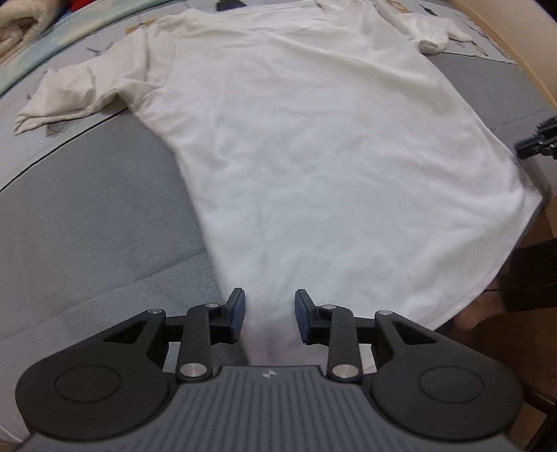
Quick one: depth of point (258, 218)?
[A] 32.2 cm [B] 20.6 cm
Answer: B
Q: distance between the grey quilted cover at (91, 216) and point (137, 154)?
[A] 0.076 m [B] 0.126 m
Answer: A
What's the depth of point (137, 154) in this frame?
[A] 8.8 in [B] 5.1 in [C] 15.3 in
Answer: A
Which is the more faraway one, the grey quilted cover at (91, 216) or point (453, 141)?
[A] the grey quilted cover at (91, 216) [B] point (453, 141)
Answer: B
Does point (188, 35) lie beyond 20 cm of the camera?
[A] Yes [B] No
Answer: A
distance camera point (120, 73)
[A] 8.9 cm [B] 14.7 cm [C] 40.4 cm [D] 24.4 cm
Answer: D
